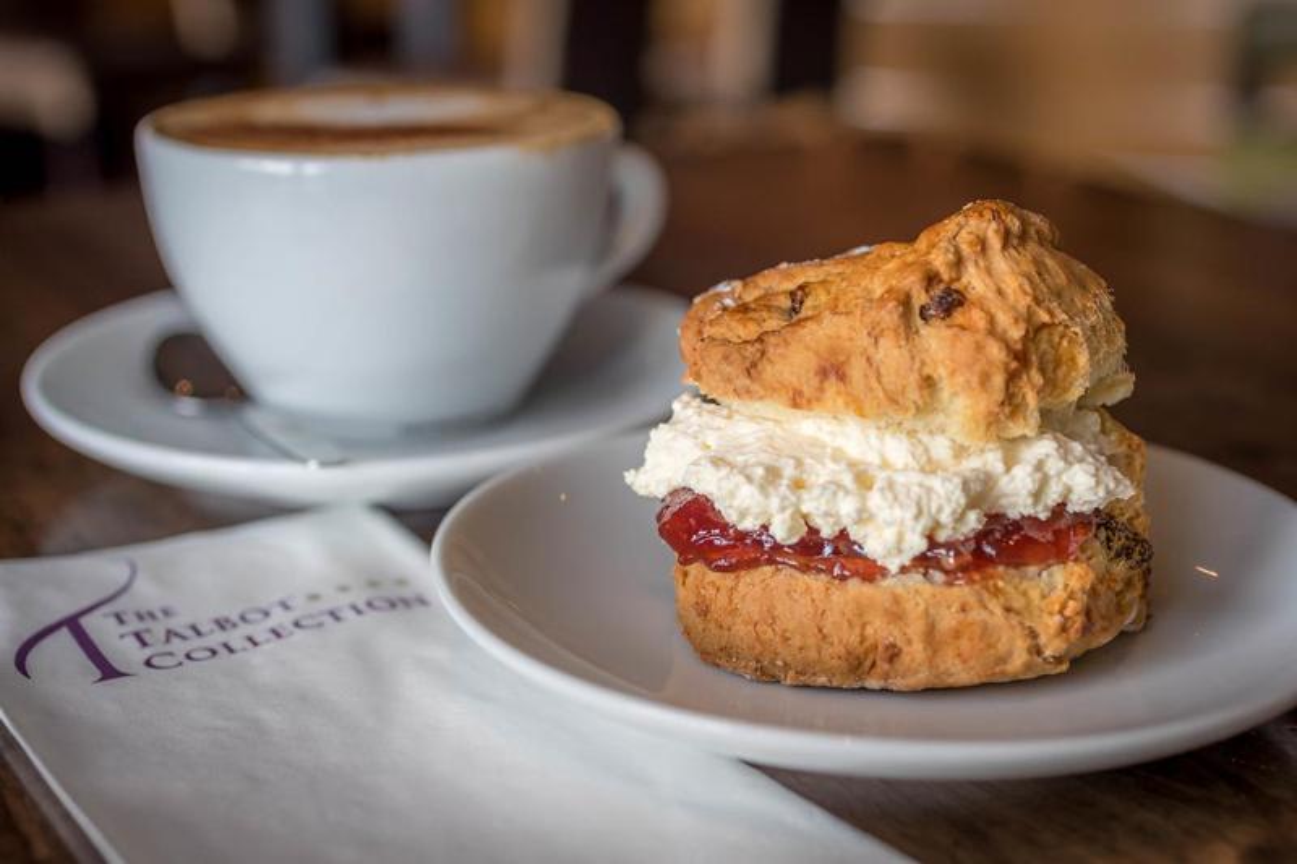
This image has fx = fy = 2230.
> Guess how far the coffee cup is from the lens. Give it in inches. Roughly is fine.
19 inches
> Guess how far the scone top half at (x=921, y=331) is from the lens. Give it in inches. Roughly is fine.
15 inches
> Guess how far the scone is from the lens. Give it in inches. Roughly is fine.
15 inches
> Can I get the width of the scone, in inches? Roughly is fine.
3 inches
